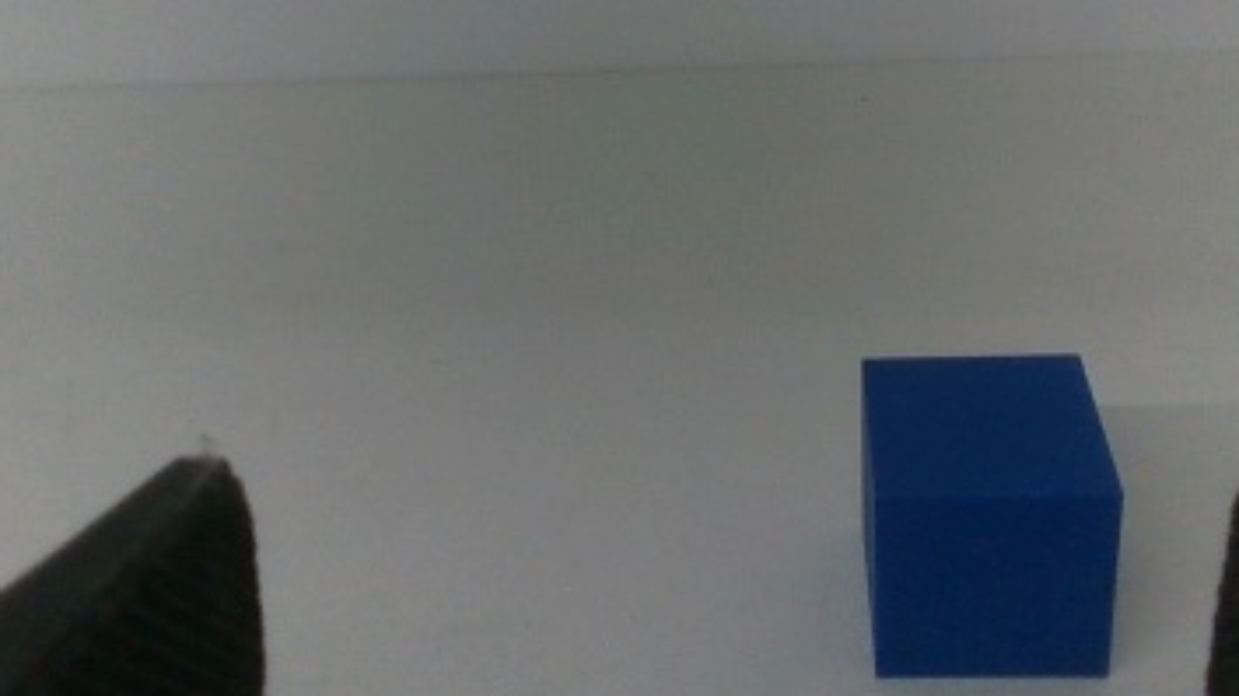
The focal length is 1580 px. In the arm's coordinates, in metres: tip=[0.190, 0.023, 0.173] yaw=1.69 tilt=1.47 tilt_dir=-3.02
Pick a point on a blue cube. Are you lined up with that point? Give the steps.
Blue cube: pixel (988, 515)
Going straight down, the gripper lands: below the image
Error right in the image ≈ 0.056 m
Error up in the image ≈ 0.162 m
Image right, in the arm's axes = (cos(yaw), sin(yaw)) = (cos(1.69), sin(1.69)) = (-0.119, 0.993)
Image up, in the arm's axes = (-sin(yaw), cos(yaw)) = (-0.993, -0.119)
Move = error right * image right + error up * image up = 0.056 * (-0.119, 0.993) + 0.162 * (-0.993, -0.119) = (-0.168, 0.036) m
New position = tip + move = (0.190, 0.023) + (-0.168, 0.036) = (0.022, 0.059) m
Length of the move = sqrt((-0.168)^2 + 0.036^2) = 0.172 m
Lined up (within 0.02 m)? 0.172 >= 0.02, so no
